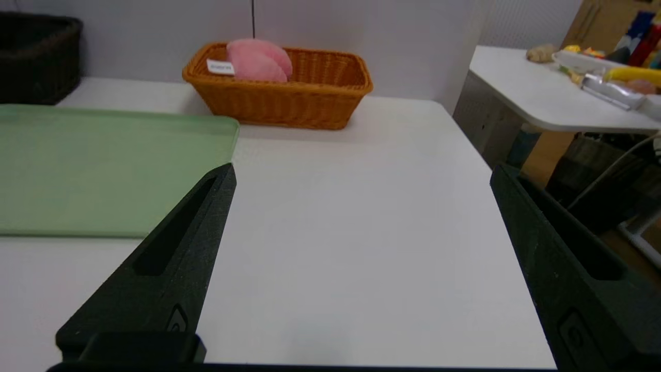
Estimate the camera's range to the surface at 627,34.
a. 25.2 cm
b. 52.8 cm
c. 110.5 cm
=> c
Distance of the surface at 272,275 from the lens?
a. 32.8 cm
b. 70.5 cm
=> a
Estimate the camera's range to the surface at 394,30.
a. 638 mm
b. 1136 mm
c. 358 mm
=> a
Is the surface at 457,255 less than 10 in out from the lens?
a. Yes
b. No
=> b
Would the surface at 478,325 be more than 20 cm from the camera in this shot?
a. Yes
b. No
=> a
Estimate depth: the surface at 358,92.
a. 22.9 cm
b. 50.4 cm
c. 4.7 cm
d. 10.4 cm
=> b
